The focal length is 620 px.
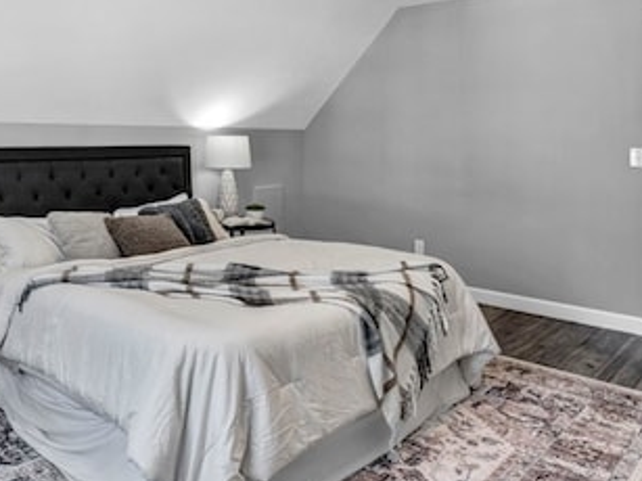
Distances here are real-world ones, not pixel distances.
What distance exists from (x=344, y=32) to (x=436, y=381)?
3194 mm

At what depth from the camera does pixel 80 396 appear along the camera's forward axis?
2.41 m

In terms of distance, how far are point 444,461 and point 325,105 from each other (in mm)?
3935

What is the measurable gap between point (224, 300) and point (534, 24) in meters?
3.42

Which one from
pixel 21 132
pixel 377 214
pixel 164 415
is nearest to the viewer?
pixel 164 415

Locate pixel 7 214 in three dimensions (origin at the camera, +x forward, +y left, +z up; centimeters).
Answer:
(365, 196, 16)

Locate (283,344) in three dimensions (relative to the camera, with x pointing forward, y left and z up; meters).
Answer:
(2.23, 0.14, -0.35)

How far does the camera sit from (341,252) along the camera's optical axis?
350cm

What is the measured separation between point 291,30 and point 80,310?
122 inches

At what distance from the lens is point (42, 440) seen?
258cm

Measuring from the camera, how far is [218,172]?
531 centimetres

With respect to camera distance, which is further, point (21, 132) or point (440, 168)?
point (440, 168)

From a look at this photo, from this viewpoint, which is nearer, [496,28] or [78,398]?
[78,398]

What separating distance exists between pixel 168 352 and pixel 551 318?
354cm

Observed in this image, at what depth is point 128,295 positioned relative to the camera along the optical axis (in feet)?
8.43

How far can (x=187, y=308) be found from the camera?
2.45 meters

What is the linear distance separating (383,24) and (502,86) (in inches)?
47.4

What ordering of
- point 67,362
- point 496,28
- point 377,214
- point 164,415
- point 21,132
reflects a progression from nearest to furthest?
1. point 164,415
2. point 67,362
3. point 21,132
4. point 496,28
5. point 377,214

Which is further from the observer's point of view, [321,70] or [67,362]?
[321,70]

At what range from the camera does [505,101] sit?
4.92 metres

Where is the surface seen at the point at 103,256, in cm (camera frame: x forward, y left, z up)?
(343, 124, -9)

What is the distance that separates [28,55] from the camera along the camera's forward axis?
11.3ft

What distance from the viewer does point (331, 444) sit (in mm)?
2479
